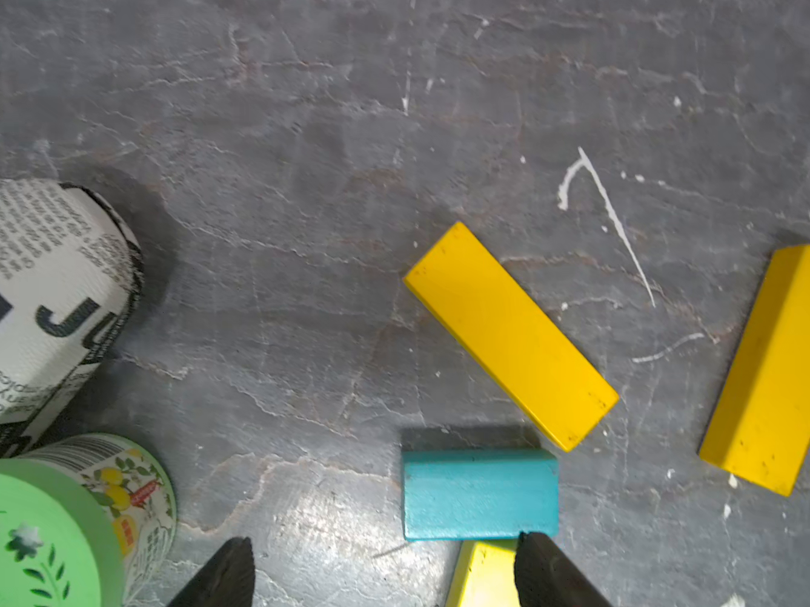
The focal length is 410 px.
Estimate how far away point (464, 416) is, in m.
0.17
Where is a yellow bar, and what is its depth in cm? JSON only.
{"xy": [789, 356], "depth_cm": 16.1}
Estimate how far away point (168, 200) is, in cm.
16.6
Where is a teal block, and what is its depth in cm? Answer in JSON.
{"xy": [474, 494], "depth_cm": 15.8}
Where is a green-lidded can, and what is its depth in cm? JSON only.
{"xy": [1, 565], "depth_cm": 11.5}
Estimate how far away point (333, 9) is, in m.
0.17
